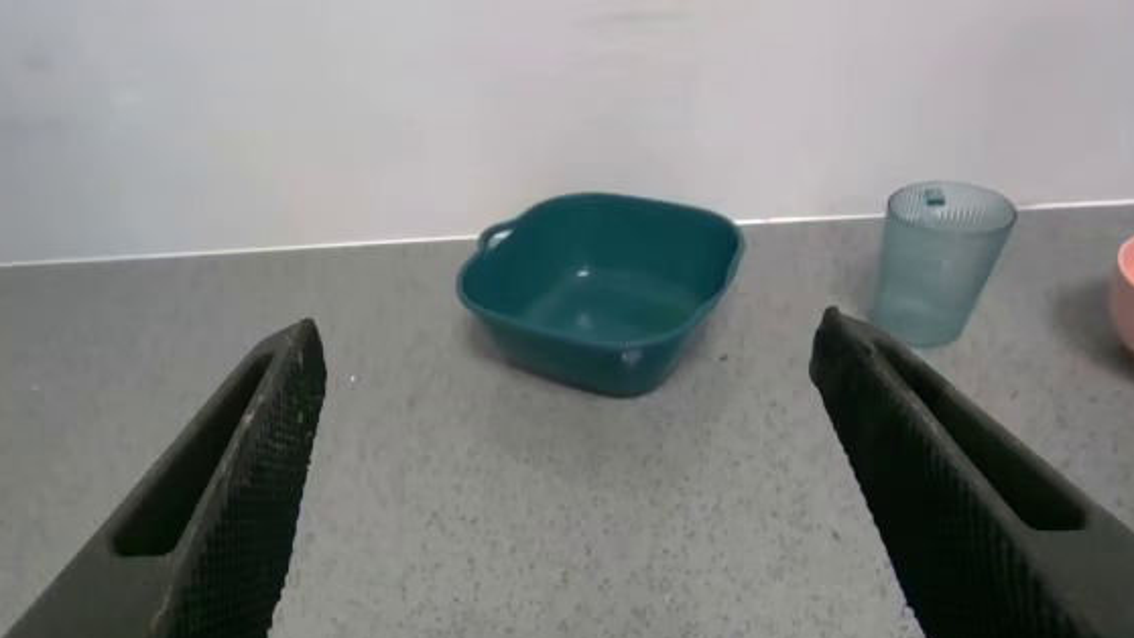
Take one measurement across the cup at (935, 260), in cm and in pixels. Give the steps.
Real span ≈ 8.1 cm
Edge pixels: (882, 234), (984, 285)
Apparent span = √((984 − 882)² + (285 − 234)²) = 114 px
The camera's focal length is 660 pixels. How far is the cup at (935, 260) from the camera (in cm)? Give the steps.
Depth = focal length × real span / apparent span = 660 × 8.1 / 114 = 46.9 cm
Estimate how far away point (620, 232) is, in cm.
63.4
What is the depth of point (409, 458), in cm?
51.0
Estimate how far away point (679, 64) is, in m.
0.623
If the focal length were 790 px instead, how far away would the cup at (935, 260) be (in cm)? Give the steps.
Depth = focal length × real span / apparent span = 790 × 8.1 / 114 = 56.1 cm
